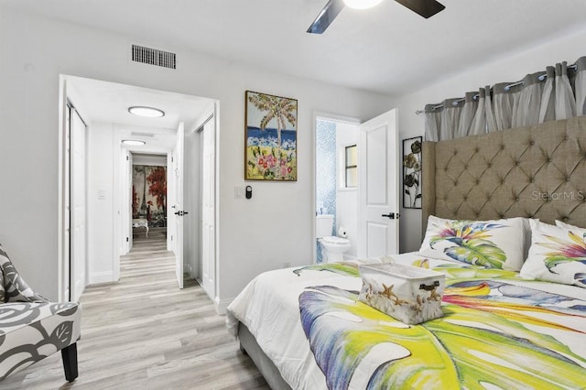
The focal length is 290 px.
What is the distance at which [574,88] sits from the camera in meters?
2.13

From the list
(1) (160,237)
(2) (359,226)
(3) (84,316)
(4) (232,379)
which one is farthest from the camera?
(1) (160,237)

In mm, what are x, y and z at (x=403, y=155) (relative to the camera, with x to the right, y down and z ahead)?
(1349, -487, 3516)

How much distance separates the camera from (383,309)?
118 cm

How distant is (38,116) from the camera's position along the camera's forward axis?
6.81 ft

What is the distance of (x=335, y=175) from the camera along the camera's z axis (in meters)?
4.90

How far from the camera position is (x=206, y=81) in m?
2.66

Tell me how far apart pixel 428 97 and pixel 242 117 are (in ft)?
7.01

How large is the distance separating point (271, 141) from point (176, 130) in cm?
219

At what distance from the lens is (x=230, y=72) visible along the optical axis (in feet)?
9.05

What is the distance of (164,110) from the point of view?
329cm

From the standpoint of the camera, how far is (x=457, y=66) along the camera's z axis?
2.80m

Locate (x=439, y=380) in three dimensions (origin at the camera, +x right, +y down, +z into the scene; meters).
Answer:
(0.39, 0.49, 0.76)

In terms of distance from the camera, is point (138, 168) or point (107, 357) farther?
point (138, 168)

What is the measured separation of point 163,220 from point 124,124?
17.2 feet

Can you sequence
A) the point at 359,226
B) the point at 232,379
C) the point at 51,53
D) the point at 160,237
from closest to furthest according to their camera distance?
the point at 232,379, the point at 51,53, the point at 359,226, the point at 160,237

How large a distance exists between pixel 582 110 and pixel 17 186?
4.04 meters

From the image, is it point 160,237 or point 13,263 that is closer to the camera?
point 13,263

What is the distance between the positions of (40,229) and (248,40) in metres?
2.13

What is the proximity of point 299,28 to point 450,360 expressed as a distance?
2.27 metres

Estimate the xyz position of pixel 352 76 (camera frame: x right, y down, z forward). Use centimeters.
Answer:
(63, -127, 308)

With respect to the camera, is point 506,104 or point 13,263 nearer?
point 13,263

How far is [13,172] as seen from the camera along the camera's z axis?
201 centimetres
